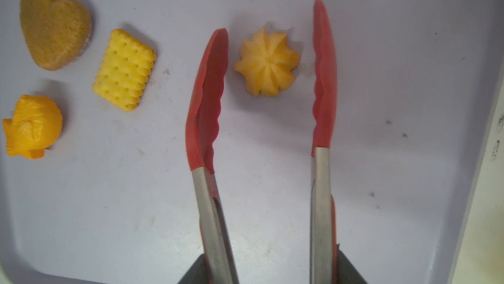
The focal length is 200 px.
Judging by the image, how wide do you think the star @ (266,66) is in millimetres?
Just about 37 mm.
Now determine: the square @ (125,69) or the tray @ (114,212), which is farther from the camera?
That's the tray.
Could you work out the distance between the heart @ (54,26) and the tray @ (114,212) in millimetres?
Estimated: 141 mm.
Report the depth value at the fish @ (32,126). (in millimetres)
Approximately 147 mm.
